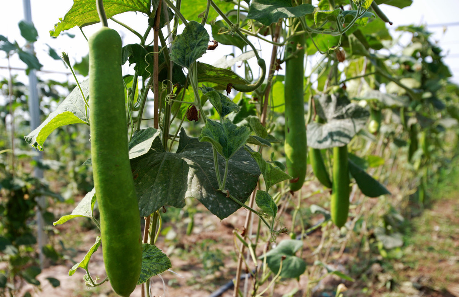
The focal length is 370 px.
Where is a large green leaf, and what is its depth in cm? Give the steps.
Location: (191, 177)
Edges: (133, 175), (257, 179)
Apparent size = sqrt((257 - 133)**2 + (179 - 175)**2) = 124 px
True size ~ 19.9 cm
Distance = focal length * true size / apparent size = 370 * 19.9 / 124 = 59.4 cm
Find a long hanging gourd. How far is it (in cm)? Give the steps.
Location: (295, 112)
Edges: (293, 25), (296, 189)
Apparent size = sqrt((296 - 293)**2 + (189 - 25)**2) = 164 px
True size ~ 40.1 cm
Distance = focal length * true size / apparent size = 370 * 40.1 / 164 = 90.5 cm
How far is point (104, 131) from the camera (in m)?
0.46
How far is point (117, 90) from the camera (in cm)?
46.2
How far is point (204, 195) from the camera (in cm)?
57.3
